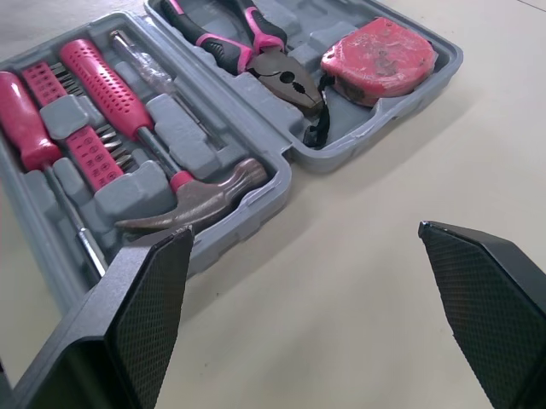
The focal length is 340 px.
Between the pink-handled screwdriver located at column 21, row 115 and the hammer located at column 192, row 200, what's the distance? (Unit: inches) Number only.
Answer: 4.8
What's the distance between pixel column 279, row 264 and pixel column 376, row 319? (Unit: inches) Number only.
Answer: 1.9
Please determine how far apart pixel column 343, row 227 and pixel column 98, row 166 are. (Unit: inches) Number only.
Answer: 5.2
What is the distance between the camera and the pink-handled screwdriver located at column 21, row 115? (Unit: inches) Number only.
Answer: 7.6
camera to pixel column 343, row 227 distance pls
(Unit: inches) Number only.
Answer: 6.6
What is the depth value of the hammer located at column 192, row 200? (Unit: inches) Number only.
Answer: 6.4
